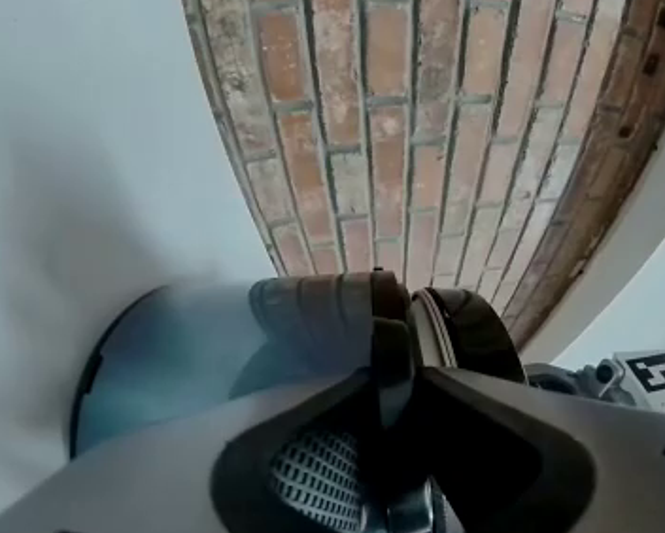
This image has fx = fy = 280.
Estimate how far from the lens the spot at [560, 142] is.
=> 12in
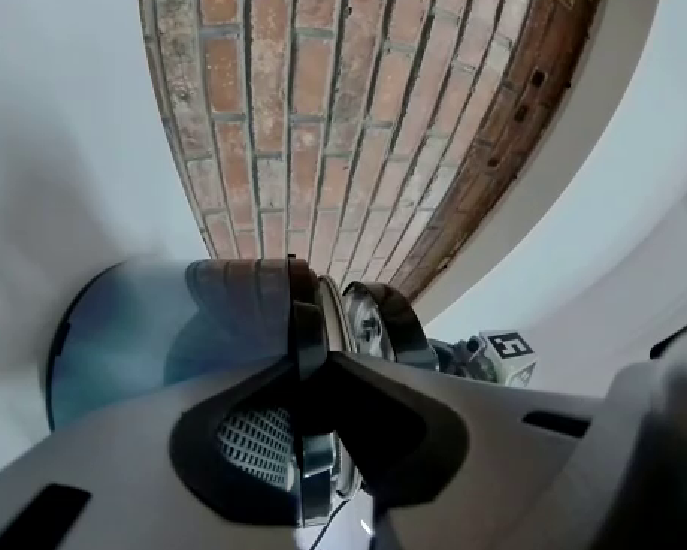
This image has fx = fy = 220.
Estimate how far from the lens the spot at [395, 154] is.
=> 14in
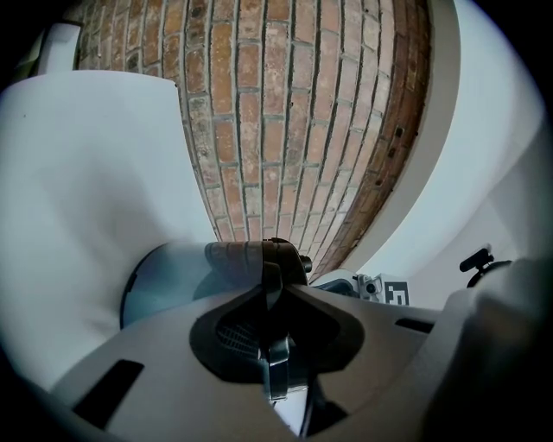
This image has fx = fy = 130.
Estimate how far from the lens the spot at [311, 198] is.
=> 17in
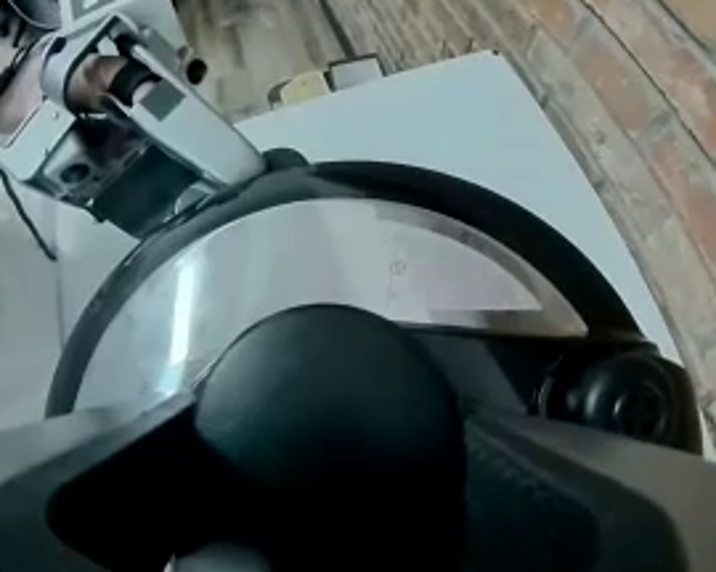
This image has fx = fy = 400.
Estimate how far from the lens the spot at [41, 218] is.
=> 15in
